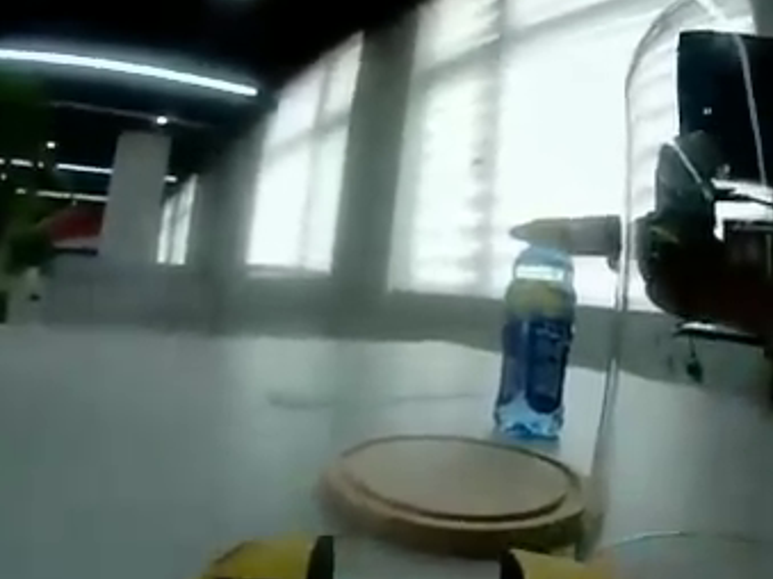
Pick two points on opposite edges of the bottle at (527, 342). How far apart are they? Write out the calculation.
Physical span ~ 6.5 cm
Opposite edges: (503, 340), (569, 346)
Apparent span = sqrt((569 - 503)**2 + (346 - 340)**2) = 66 px
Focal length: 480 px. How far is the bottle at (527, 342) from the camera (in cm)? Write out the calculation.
Distance = focal length * physical span / apparent span = 480 * 6.5 / 66 = 47.3 cm
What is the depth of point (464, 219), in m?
2.056
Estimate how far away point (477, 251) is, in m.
2.004
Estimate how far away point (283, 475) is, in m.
0.340
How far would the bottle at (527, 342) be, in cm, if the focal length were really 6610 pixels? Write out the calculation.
Distance = focal length * physical span / apparent span = 6610 * 6.5 / 66 = 651.0 cm
